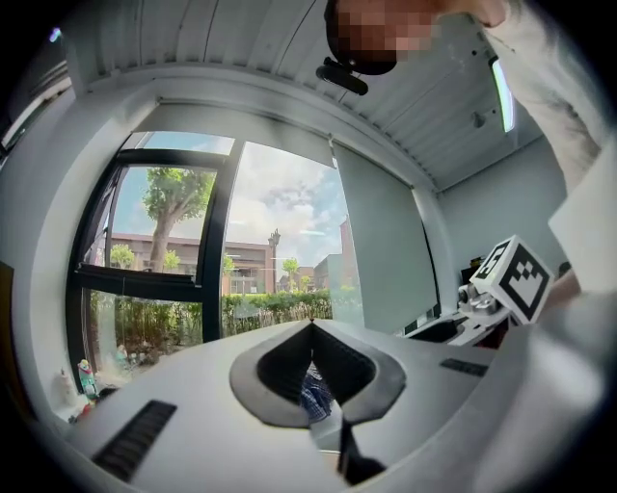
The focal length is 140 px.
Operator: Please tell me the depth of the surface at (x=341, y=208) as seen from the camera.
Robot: Looks like 43.8 in.
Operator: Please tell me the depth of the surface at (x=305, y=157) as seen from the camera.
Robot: Looks like 42.0 in.
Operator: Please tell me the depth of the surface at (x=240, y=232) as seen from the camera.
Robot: Looks like 30.1 in.
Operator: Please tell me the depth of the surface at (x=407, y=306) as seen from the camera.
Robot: Looks like 44.0 in.
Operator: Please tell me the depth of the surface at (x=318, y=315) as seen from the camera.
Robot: Looks like 33.1 in.
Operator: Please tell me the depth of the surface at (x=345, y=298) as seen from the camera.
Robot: Looks like 36.5 in.
